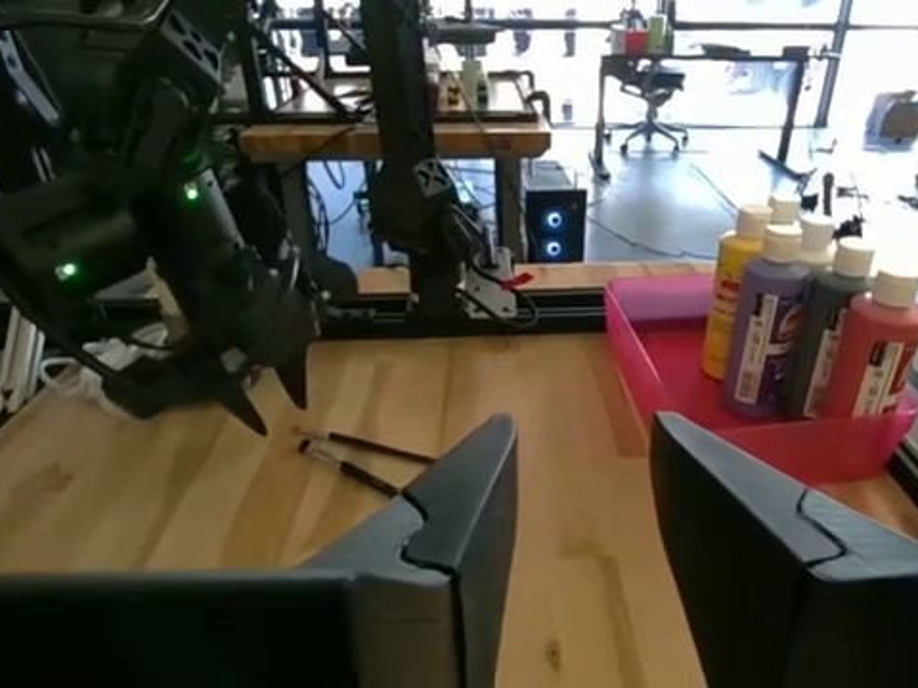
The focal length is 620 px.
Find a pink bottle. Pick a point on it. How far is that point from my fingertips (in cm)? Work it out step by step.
Where the fingertips would meet: pixel (598, 444), depth ≈ 10.9 cm
Pink bottle: pixel (888, 318), depth ≈ 41.4 cm
Ahead = object depth - fingertip depth = 41.4 - 10.9 = 30.5 cm
Right of the fingertips ≈ 22.4 cm
Down from the fingertips ≈ -3.2 cm
Distance = sqrt(ahead^2 + right^2 + down^2) = sqrt(30.5^2 + 22.4^2 + (-3.2)^2) = 38.0 cm
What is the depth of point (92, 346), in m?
0.586
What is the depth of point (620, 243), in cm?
307.0
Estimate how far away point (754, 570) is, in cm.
6.8
